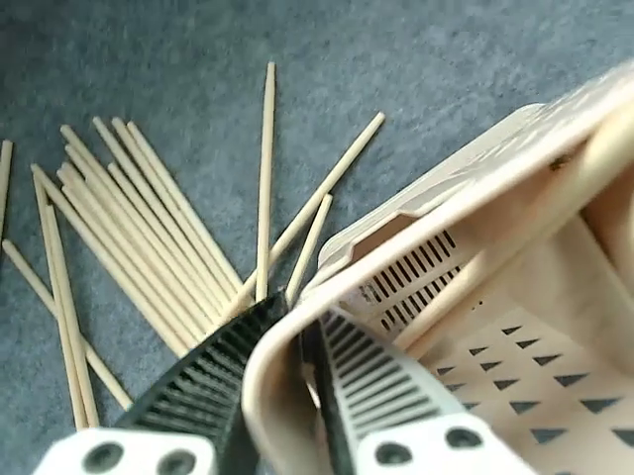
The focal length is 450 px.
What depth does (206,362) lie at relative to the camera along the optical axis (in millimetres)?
100

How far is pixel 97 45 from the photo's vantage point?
24.8cm

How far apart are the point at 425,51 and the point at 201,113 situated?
120 mm

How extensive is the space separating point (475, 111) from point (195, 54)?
0.486 feet

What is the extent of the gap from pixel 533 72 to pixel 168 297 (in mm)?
218

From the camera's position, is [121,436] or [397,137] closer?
[121,436]

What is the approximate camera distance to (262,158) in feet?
0.78

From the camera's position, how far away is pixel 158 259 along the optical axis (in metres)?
0.24

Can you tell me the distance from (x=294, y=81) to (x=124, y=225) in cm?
12.0

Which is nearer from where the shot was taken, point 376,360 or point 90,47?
point 376,360

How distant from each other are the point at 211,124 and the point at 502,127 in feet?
0.48

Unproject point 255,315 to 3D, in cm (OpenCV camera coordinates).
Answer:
(-1.5, 2.2, 11.8)

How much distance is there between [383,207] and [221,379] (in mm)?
150

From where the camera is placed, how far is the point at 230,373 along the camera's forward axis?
0.321 feet

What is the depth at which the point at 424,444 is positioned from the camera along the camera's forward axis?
2.86 inches

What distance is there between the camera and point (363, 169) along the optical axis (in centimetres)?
23.2

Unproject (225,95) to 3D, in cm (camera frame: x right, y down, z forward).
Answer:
(-4.6, -7.2, 24.0)

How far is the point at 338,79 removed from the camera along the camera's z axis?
232 millimetres

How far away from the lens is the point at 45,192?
0.25m

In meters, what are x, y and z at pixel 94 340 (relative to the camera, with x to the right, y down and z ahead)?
(-0.121, 0.061, 0.253)

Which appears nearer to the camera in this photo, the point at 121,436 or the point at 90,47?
the point at 121,436
